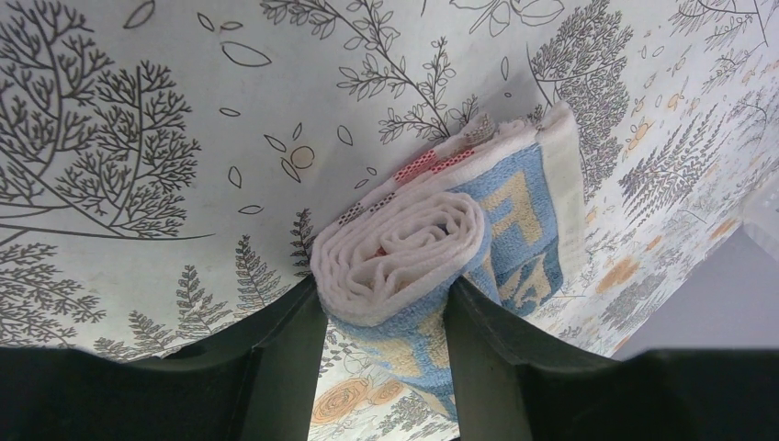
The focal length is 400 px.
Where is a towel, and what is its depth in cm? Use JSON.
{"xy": [474, 215], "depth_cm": 12.6}
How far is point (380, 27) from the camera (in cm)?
10.3
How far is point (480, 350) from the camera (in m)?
0.084
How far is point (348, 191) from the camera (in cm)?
13.1
